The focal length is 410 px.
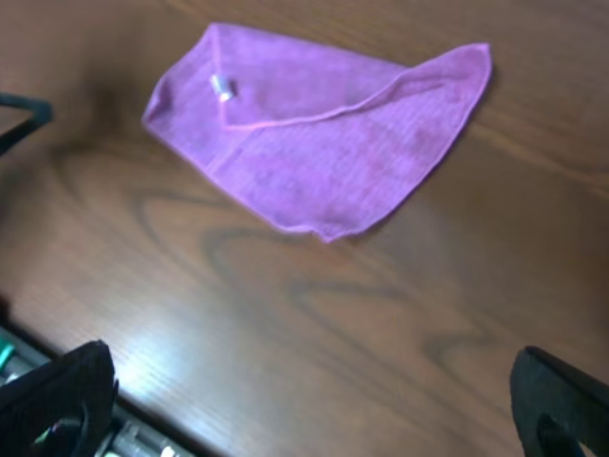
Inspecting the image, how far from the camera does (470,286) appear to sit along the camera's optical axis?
384 mm

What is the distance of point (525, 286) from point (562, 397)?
1.128 ft

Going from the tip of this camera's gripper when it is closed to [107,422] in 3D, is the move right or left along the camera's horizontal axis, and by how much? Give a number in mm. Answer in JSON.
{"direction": "left", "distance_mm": 45}

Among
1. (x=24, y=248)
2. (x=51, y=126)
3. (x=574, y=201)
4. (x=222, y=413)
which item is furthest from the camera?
(x=51, y=126)

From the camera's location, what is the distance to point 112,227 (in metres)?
0.427

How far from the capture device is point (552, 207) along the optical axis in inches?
15.74

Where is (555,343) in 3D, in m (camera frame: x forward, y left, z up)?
(0.365, -0.225, -0.103)

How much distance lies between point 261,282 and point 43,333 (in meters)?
0.219

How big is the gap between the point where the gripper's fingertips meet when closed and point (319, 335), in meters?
0.294

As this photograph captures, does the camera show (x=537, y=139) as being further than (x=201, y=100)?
No

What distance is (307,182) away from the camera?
0.421 m

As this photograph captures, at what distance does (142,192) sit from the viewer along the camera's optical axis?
435 mm

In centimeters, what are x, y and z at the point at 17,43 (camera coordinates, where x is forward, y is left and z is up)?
(50.5, 35.4, 22.8)

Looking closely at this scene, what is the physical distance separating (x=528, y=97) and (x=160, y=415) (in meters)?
0.487

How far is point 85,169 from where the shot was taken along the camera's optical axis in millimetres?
449

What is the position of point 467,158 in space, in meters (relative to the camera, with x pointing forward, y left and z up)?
(0.420, -0.168, 0.072)

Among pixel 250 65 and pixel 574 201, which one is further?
pixel 250 65

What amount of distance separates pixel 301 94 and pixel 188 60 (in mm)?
143

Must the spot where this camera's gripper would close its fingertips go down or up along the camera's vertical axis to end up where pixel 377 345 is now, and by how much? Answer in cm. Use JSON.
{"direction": "down", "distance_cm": 7.3}

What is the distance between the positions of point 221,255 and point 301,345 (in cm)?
11.7

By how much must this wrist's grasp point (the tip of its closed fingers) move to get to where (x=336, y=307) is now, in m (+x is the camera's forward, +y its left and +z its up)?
(0.292, -0.030, -0.040)

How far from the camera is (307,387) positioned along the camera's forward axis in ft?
1.210

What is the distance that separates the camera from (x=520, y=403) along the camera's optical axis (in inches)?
3.59

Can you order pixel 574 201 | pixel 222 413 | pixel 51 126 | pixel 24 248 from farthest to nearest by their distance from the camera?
pixel 51 126 > pixel 24 248 > pixel 574 201 > pixel 222 413

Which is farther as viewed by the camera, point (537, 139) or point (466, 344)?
point (537, 139)

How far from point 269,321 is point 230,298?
1.74 inches

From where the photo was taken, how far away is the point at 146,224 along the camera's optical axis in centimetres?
42.5
